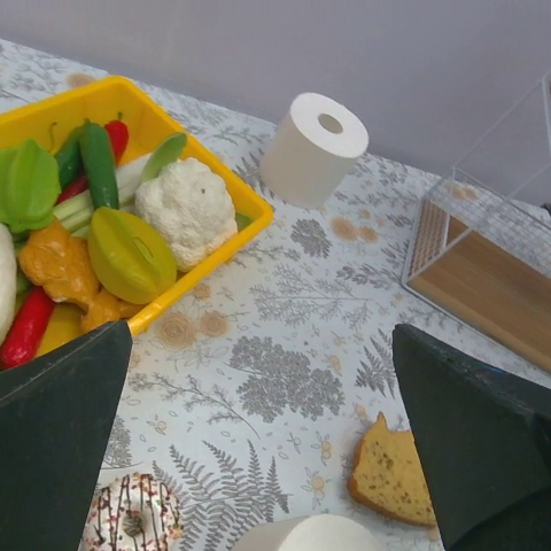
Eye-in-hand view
Taking the white roll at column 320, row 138 as the reference, is the sprinkled donut closer or farther from the camera's point of view?
[A] closer
[B] farther
-> A
Moving the sprinkled donut toward the white roll: is that a move to the left or to the right in this view?
[A] right
[B] left
-> A
If the cauliflower were picked up and set down at the bread slice, which way would it have moved across the image: left or right?
[A] right
[B] left
-> A
Does the width of the white roll exceed 7 cm?
[A] No
[B] Yes
-> B
To head to the bread slice, should the white roll move down or up in the image?
[A] down
[B] up
-> A
Which direction on screen, down or up, brings the sprinkled donut to the cauliflower?
[A] down
[B] up
-> B
